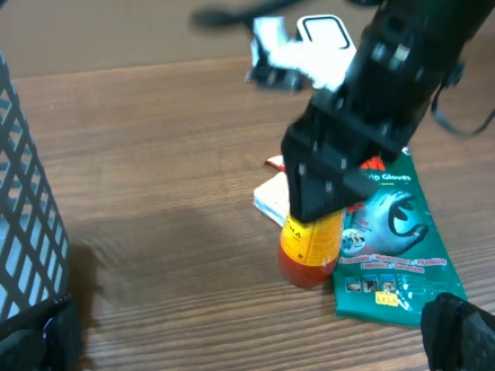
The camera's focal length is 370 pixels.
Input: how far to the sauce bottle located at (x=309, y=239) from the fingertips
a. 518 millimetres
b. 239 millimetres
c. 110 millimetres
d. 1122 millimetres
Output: b.
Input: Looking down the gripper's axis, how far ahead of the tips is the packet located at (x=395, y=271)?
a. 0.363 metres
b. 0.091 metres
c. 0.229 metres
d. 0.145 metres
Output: c.
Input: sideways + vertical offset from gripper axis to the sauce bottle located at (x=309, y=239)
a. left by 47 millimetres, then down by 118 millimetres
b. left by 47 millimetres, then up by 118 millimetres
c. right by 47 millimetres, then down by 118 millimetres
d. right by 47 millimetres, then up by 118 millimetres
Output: c.
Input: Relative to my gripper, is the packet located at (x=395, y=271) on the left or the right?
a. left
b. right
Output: b.
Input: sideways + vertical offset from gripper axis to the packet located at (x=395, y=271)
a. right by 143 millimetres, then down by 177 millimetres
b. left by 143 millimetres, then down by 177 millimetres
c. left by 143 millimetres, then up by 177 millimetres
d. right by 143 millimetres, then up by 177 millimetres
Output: a.
